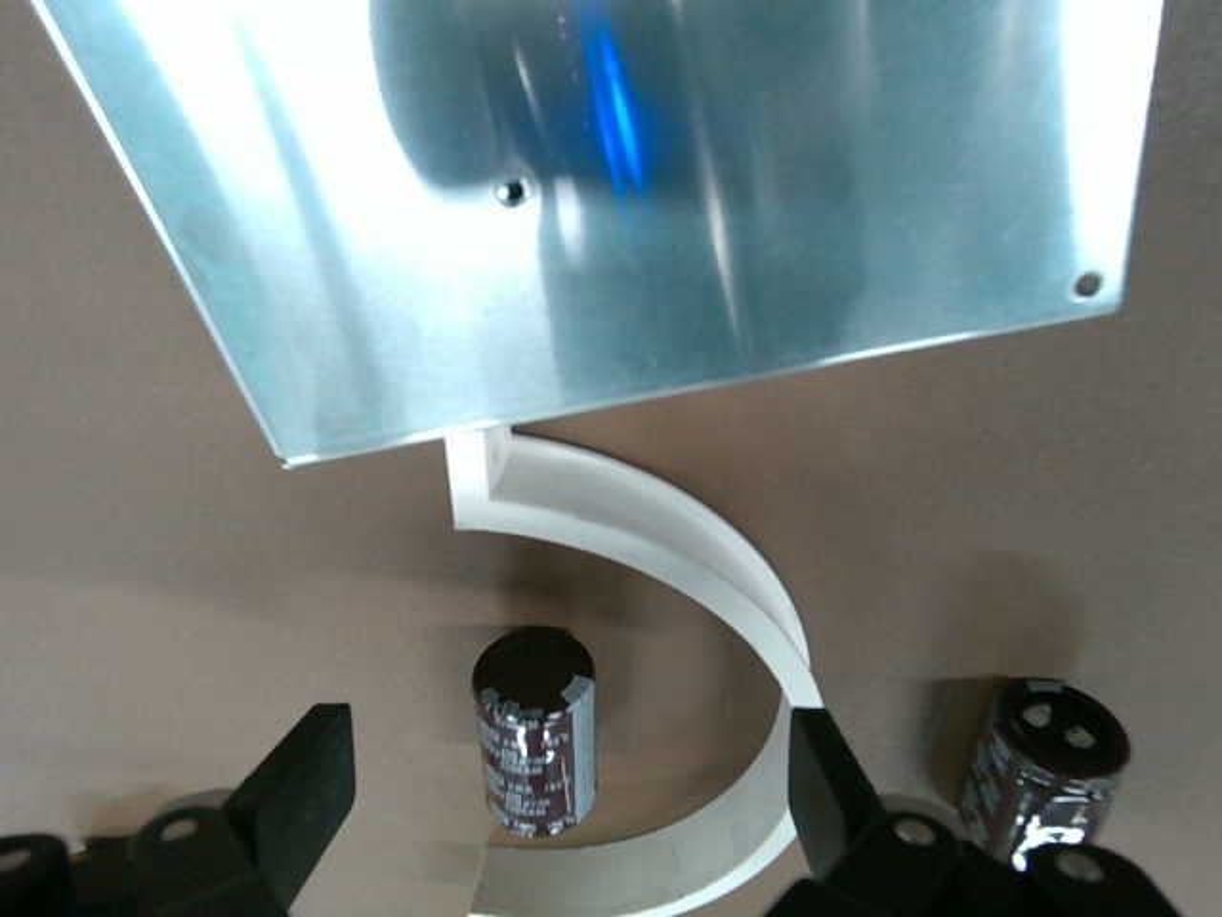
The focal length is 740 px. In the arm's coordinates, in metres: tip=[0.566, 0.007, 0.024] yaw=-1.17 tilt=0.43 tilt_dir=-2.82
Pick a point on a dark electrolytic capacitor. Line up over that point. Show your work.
Dark electrolytic capacitor: pixel (531, 738)
Spot straight below the gripper: (574, 708)
Error right in the image ≈ -0.010 m
Error up in the image ≈ -0.004 m
Image right, in the arm's axes = (cos(yaw), sin(yaw)) = (cos(-1.17), sin(-1.17)) = (0.390, -0.921)
Image up, in the arm's axes = (-sin(yaw), cos(yaw)) = (0.921, 0.390)
Move = error right * image right + error up * image up = -0.010 * (0.390, -0.921) + (-0.004) * (0.921, 0.390) = (-0.008, 0.008) m
New position = tip + move = (0.566, 0.007) + (-0.008, 0.008) = (0.558, 0.015) m
Distance to move = sqrt((-0.008)^2 + 0.008^2) = 0.011 m
Lined up before the move (within 0.02 m)? 0.011 < 0.02, so yes
